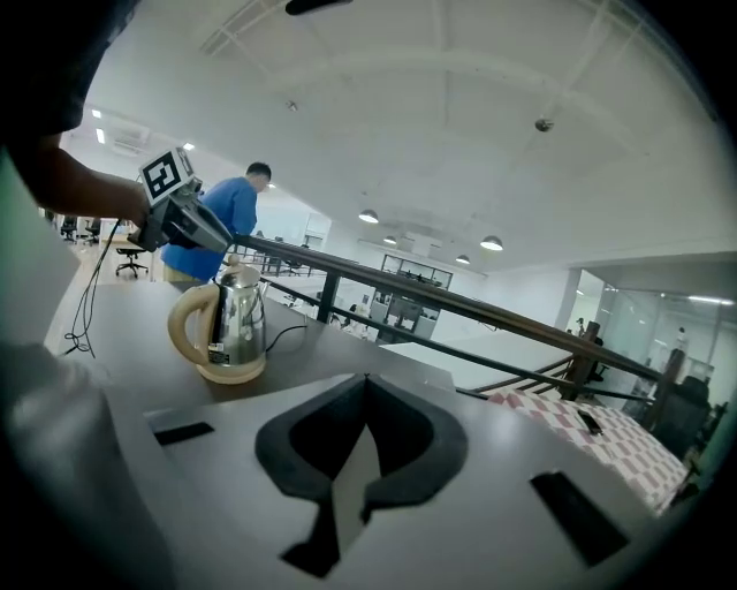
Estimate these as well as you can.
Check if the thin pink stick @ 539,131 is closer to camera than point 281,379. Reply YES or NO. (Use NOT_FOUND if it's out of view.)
NOT_FOUND

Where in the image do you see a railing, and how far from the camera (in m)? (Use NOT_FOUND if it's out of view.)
483,310, 0.619 metres

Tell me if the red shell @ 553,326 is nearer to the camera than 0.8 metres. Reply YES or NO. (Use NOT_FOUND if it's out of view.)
NOT_FOUND

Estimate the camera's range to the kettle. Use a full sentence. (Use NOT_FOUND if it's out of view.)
In camera coordinates, the kettle has a depth of 0.262 metres.

